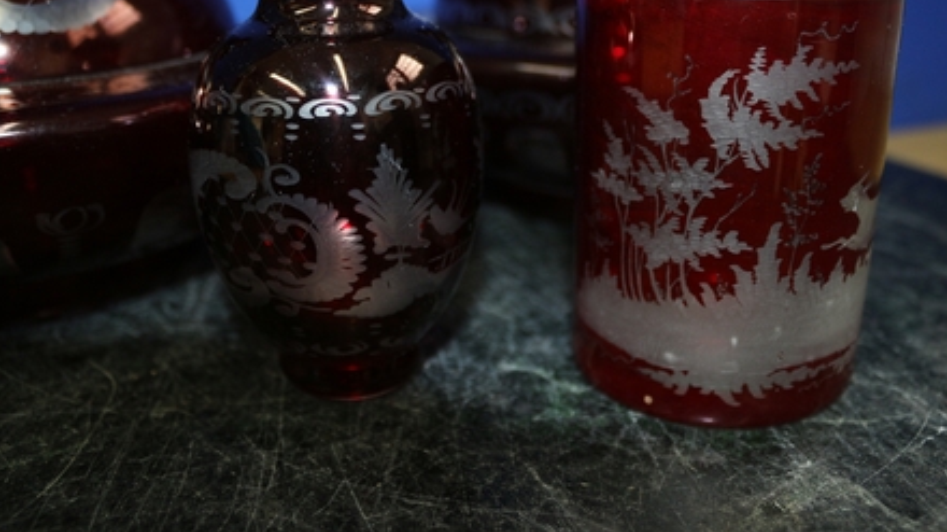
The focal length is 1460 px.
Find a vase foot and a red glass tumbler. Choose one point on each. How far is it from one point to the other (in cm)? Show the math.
Vase foot: at (347, 375), depth ≈ 39.2 cm
Red glass tumbler: at (726, 188), depth ≈ 36.1 cm
Offset across the image ≈ 10.9 cm
Depth offset = 39.2 - 36.1 = 3.1 cm
Total distance = √(offset across the image² + depth offset²) = √(10.9² + 3.1²) = 11.3 cm
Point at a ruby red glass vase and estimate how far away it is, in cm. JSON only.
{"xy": [336, 156], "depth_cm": 34.9}
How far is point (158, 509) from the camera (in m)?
0.356
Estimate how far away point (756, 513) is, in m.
0.353
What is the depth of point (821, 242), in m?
0.368
